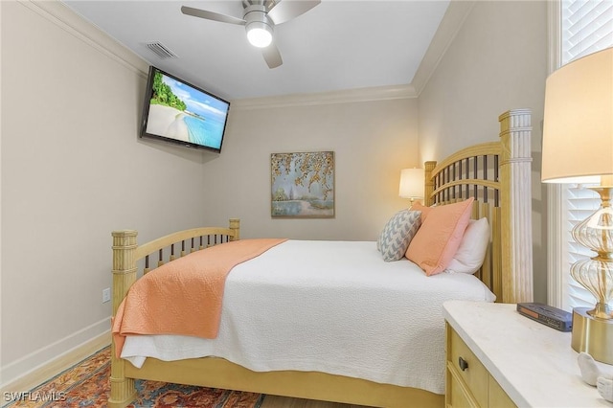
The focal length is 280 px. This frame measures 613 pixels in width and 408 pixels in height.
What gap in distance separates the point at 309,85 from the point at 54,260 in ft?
9.77

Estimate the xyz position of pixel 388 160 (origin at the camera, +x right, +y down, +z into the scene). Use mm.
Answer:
(1048, -557, 3605)

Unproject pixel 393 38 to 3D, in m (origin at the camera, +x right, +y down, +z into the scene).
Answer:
(0.76, -1.46, 2.48)

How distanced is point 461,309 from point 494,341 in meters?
0.24

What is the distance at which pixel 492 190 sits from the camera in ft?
5.72

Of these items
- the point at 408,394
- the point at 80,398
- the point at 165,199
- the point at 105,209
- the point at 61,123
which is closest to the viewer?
the point at 408,394

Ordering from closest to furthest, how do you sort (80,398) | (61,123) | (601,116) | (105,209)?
1. (601,116)
2. (80,398)
3. (61,123)
4. (105,209)

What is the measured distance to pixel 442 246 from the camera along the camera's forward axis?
1500 mm

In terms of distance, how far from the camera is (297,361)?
1.43 metres

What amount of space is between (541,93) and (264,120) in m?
3.16

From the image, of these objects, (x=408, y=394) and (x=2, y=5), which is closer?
(x=408, y=394)

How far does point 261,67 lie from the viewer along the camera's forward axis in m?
2.98

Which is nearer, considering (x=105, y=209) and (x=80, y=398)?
(x=80, y=398)

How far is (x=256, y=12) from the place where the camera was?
75.1 inches

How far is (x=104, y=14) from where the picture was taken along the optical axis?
85.8 inches

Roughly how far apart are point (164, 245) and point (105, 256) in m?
0.97

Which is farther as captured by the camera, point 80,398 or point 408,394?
point 80,398

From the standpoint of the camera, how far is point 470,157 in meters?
1.89

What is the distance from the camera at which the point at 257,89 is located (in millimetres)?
3555

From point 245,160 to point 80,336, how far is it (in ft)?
8.43

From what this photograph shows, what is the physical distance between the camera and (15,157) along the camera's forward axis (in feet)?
5.95

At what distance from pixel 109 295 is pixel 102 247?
1.45 ft

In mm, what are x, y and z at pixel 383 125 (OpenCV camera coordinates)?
(987, -1000, 3609)
